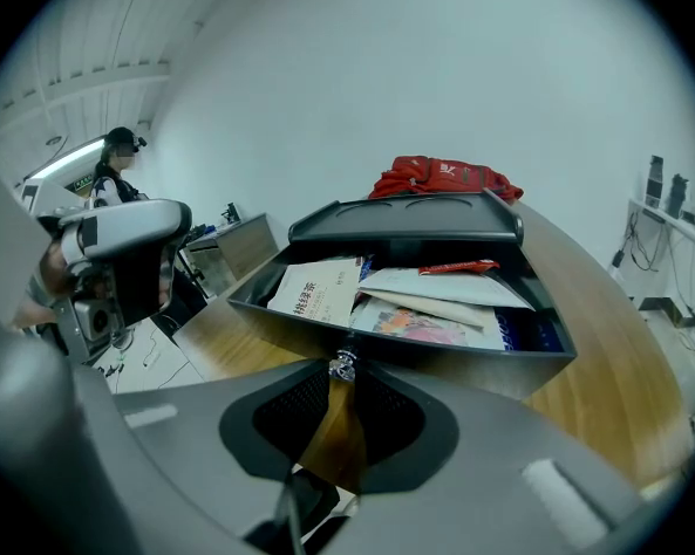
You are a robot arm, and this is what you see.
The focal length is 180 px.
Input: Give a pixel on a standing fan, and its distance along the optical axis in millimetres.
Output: Not in the image.
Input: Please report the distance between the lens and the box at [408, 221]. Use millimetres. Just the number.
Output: 169
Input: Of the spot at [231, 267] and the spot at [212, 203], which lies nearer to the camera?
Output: spot at [231, 267]
